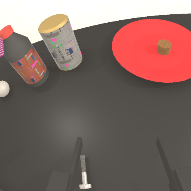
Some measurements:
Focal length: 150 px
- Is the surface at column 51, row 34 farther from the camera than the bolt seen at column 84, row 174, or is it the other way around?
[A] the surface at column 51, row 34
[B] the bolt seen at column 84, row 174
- [A]
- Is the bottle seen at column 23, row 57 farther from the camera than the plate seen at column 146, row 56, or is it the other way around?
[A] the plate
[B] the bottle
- [A]
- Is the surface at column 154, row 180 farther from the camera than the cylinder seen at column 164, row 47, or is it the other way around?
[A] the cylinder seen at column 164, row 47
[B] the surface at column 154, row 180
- [A]
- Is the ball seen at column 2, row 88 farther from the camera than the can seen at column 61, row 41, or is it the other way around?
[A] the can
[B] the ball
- [B]
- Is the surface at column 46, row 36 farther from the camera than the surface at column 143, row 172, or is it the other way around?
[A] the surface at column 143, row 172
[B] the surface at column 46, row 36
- [B]
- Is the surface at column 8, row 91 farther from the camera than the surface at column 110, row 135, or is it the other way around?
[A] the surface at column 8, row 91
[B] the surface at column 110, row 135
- [A]
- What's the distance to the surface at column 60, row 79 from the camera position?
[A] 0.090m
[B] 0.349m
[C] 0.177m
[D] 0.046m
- [B]
